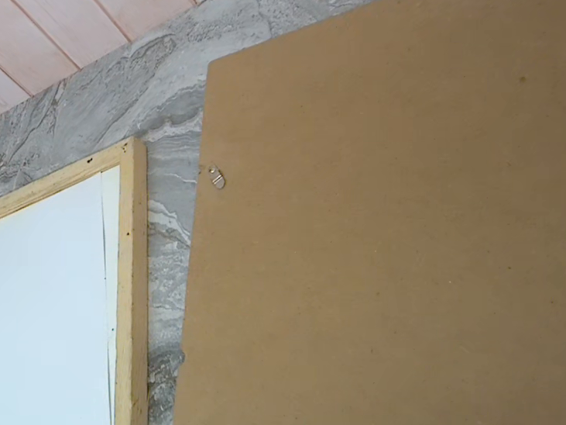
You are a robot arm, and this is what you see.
estimated depth of pixel [128, 240] - 38.8 cm
estimated depth of pixel [458, 403] - 29.7 cm
estimated depth of the brown panel seen at [538, 309] - 30.4 cm
estimated depth of pixel [543, 312] - 30.2 cm
estimated depth of pixel [438, 243] - 33.0 cm
